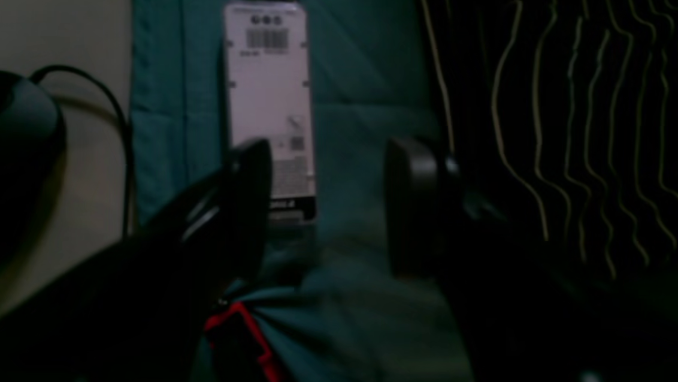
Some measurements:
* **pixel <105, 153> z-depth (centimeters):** 18
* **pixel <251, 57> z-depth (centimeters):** 18
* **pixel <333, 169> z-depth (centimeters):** 21
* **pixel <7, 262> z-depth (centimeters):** 17
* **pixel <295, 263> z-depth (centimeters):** 20
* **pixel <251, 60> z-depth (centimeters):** 18
